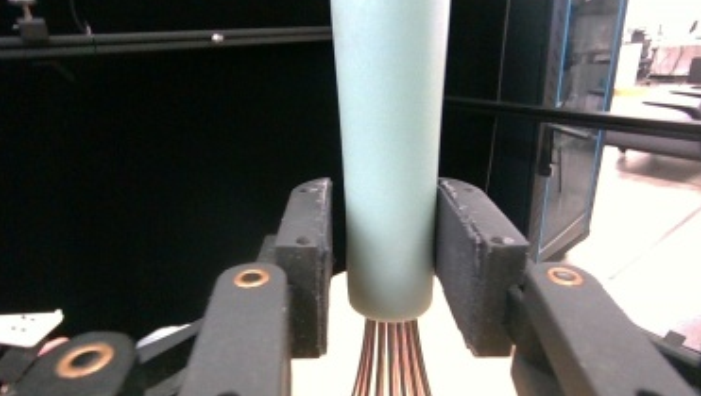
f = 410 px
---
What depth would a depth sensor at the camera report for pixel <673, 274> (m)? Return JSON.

{"estimate_m": 1.70}

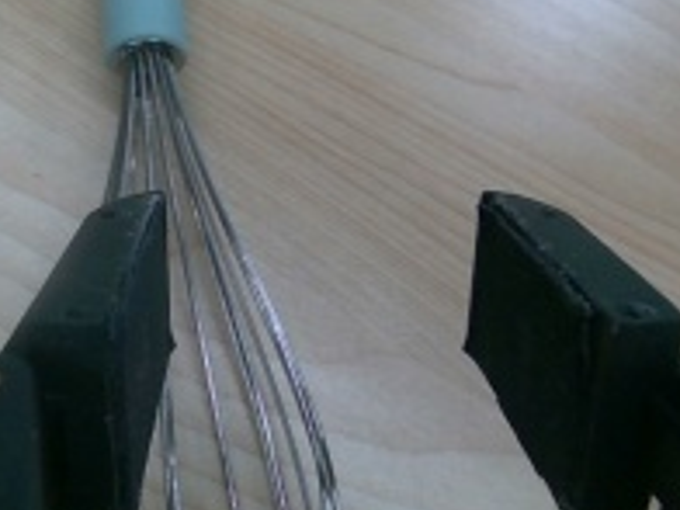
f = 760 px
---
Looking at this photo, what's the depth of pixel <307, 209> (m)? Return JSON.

{"estimate_m": 0.21}

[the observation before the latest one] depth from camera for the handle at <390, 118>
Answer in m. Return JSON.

{"estimate_m": 0.08}

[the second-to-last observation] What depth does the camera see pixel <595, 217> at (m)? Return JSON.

{"estimate_m": 2.26}

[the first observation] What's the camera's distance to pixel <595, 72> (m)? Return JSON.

{"estimate_m": 1.56}

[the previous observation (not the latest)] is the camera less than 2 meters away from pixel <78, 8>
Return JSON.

{"estimate": true}

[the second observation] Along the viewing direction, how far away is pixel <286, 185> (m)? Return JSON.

{"estimate_m": 0.21}

